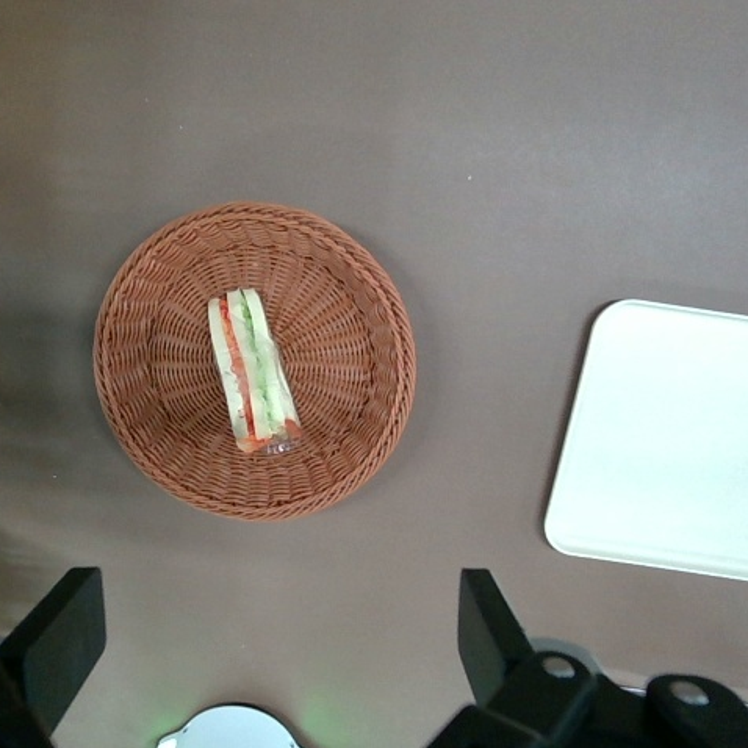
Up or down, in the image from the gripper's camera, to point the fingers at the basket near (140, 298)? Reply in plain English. Up from the camera's view.
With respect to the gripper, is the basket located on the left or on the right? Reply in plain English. left
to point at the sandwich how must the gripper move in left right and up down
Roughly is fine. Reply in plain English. Just 5 centimeters left and 0 centimeters up.
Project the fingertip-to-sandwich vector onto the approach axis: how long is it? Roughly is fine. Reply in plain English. The sandwich: 35 centimeters.
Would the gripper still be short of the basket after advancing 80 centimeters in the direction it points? No
